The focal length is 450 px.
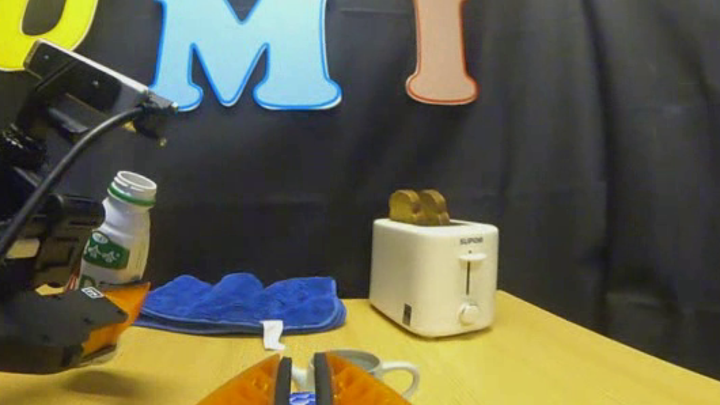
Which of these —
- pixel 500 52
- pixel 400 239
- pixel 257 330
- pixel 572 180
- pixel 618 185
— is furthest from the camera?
pixel 500 52

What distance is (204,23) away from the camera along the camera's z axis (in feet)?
2.344

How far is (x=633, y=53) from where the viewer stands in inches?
25.69

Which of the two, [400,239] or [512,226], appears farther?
[512,226]

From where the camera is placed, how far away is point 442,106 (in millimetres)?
804

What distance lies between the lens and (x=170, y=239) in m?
0.728

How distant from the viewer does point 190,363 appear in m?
0.428

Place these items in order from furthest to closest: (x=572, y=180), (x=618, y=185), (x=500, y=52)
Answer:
(x=500, y=52) > (x=572, y=180) > (x=618, y=185)

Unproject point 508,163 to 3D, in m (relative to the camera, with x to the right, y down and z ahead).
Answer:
(0.298, -0.082, 0.823)

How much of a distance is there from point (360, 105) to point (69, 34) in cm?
59.8

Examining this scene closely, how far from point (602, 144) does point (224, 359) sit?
0.738m

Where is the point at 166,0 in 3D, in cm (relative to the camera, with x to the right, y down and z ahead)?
(-37.0, -45.1, 70.2)

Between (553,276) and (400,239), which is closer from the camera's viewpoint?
(400,239)

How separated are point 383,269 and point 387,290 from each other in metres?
0.040

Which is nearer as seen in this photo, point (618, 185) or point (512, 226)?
point (618, 185)

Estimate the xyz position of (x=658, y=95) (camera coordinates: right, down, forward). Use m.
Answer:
(0.530, -0.191, 0.605)

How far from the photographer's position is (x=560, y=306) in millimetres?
741

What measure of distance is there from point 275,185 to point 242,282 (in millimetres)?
205

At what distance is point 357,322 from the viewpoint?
0.627 metres

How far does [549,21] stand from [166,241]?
3.056 feet

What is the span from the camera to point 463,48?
816 mm

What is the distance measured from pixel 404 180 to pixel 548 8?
54.4 centimetres

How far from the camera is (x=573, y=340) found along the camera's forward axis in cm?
47.8
